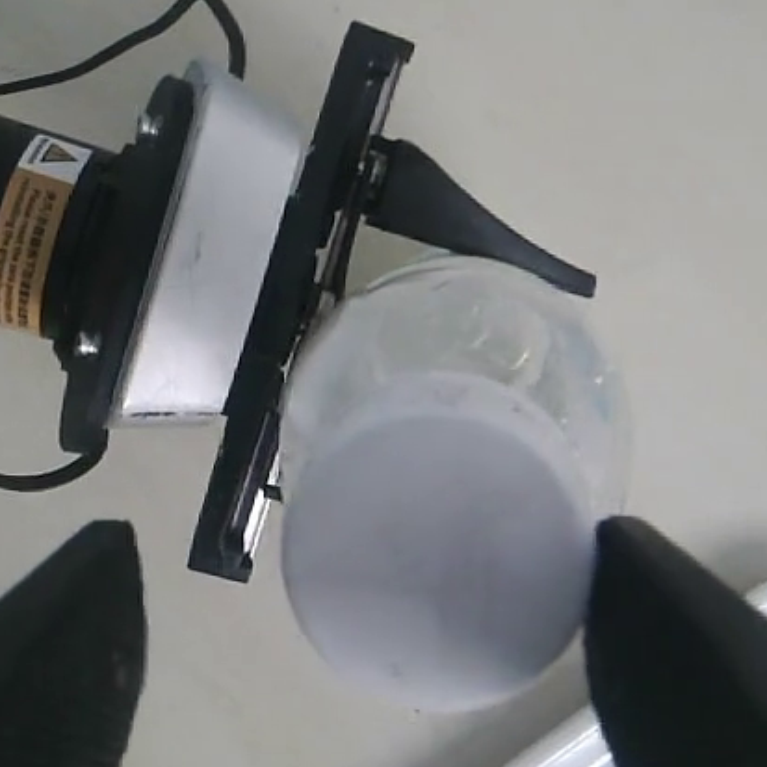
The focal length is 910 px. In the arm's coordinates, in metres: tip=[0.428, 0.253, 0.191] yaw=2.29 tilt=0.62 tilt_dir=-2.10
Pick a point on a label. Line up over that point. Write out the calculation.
Label: pixel (49, 171)
Going straight down, the gripper lands at: (370, 586)
Gap right in the picture ~ -0.101 m
Gap up in the picture ~ 0.098 m
Picture right, in the arm's axes = (cos(yaw), sin(yaw)) = (cos(2.29), sin(2.29)) = (-0.659, 0.752)
Picture up, in the arm's axes = (-sin(yaw), cos(yaw)) = (-0.752, -0.659)
Move = gap right * picture right + gap up * picture up = -0.101 * (-0.659, 0.752) + 0.098 * (-0.752, -0.659) = (-0.007, -0.141) m
Target = tip + move = (0.428, 0.253) + (-0.007, -0.141) = (0.421, 0.112) m
Distance to move = sqrt((-0.007)**2 + (-0.141)**2) = 0.141 m
Lined up already (within 0.02 m)? 0.141 >= 0.02, so no
